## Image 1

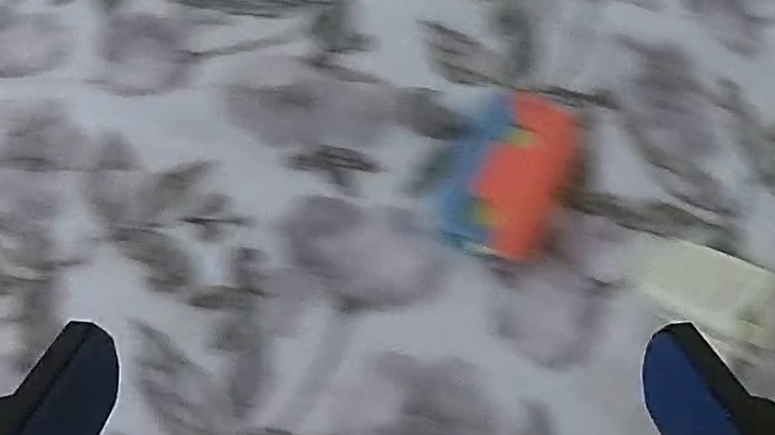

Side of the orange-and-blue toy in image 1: right.
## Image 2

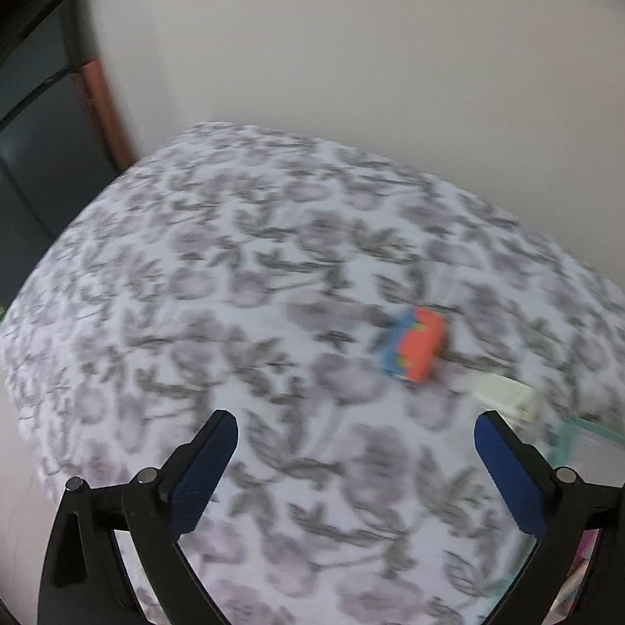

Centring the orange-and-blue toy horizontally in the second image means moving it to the left.
